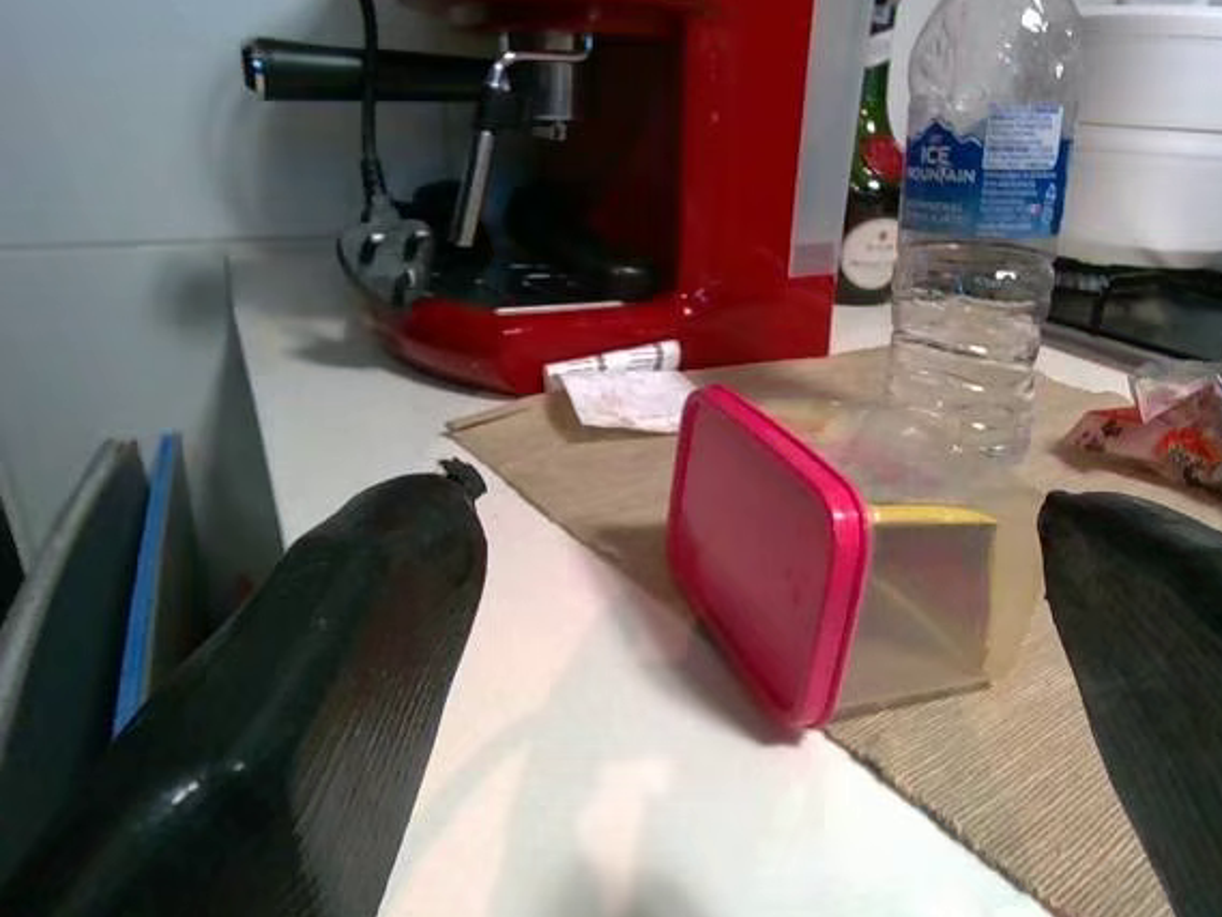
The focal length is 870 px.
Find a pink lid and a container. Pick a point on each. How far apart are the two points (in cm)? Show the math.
Pink lid: pixel (765, 522), depth ≈ 21.6 cm
Container: pixel (847, 604), depth ≈ 19.2 cm
Offset across the image ≈ 2.2 cm
Depth offset = 21.6 − 19.2 = 2.4 cm
Distance = √(offset across the image² + depth offset²) = √(2.2² + 2.4²) = 3.3 cm
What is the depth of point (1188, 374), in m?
0.36
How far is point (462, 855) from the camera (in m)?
0.18
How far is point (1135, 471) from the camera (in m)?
0.38
